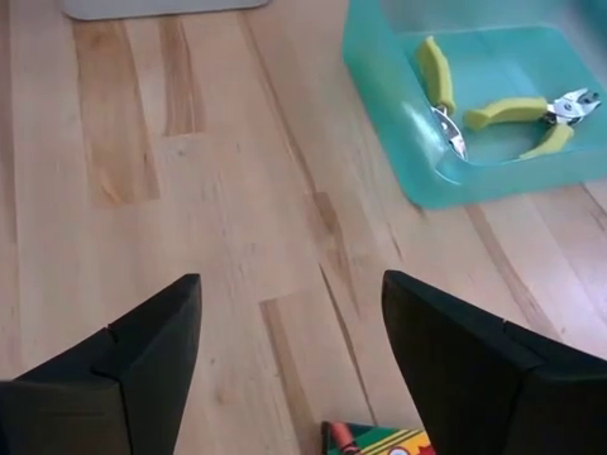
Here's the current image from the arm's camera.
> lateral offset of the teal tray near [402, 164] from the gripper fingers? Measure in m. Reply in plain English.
Laterally, the teal tray near [402, 164] lies away from the gripper tips by 0.087 metres to the right.
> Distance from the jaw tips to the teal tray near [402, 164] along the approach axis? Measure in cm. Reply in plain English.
Along the gripper's pointing direction, the teal tray near [402, 164] lies ahead of the fingertips by 18.4 centimetres.
